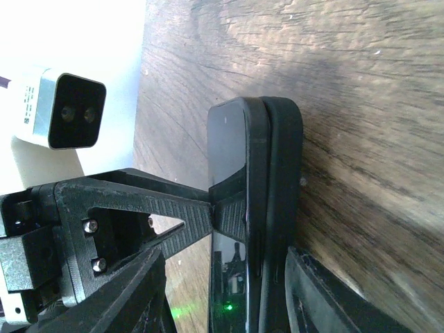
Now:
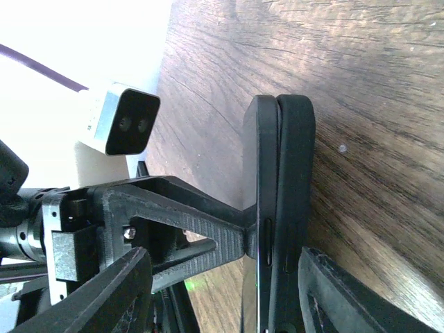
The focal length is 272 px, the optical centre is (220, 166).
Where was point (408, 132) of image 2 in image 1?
[363, 168]
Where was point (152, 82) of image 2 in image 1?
[132, 101]
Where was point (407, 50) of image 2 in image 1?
[356, 80]
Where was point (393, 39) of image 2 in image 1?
[341, 67]
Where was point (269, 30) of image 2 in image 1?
[228, 52]
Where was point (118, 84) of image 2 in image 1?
moved
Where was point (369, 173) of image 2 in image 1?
[330, 211]
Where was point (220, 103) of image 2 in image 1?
[190, 127]
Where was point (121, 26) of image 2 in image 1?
[95, 48]
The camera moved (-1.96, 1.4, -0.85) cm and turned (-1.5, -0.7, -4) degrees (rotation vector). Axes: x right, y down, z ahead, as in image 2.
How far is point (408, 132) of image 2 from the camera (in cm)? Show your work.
Match in image 1: (363, 168)
Lens distortion: small
Corrected for the turn = (363, 168) rotated by (1.5, 0.7, 4) degrees = (367, 171)
Shift in x = 367 - 408 = -41 px
Pixels from centre = 367 - 220 = 147 px
Depth = (focal length × move right - pixels from centre × move ahead) / shift = (272 × (-1.96) - 147 × (-0.85)) / (-41) = (-533.12 - (-124.95)) / (-41) = -408.17 / (-41) = 10.0 cm
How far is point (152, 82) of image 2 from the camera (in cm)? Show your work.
Match in image 1: (132, 101)
Lens distortion: small
Corrected for the turn = (132, 101) rotated by (1.5, 0.7, 4) degrees = (140, 88)
Shift in x = 140 - 152 = -12 px
Pixels from centre = 140 - 220 = -80 px
Depth = (focal length × move right - pixels from centre × move ahead) / shift = (272 × (-1.96) - (-80) × (-0.85)) / (-12) = (-533.12 - 68) / (-12) = -601.12 / (-12) = 50.1 cm
